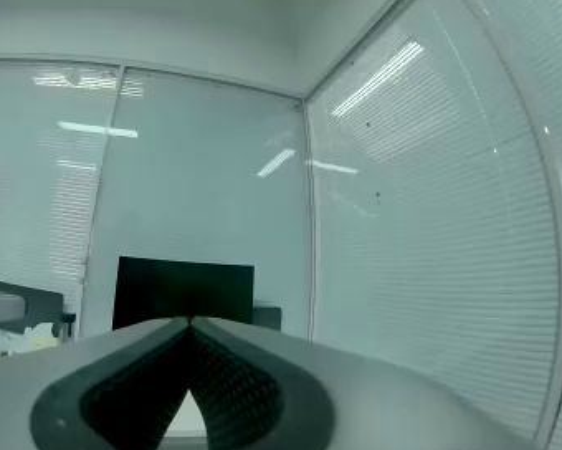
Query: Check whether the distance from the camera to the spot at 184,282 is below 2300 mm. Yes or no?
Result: yes
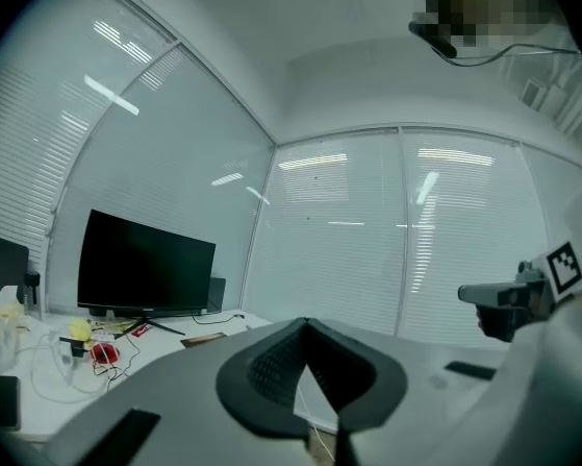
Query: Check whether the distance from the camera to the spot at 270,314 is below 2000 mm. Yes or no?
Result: yes
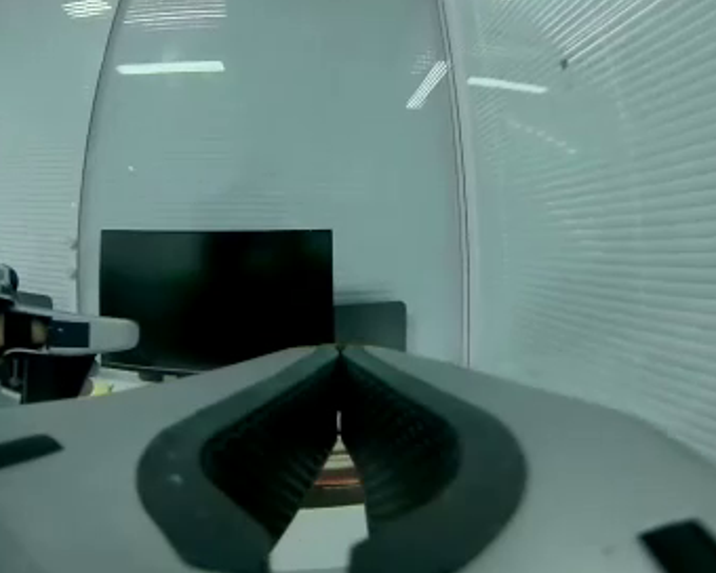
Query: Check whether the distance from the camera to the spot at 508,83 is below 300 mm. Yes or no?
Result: no
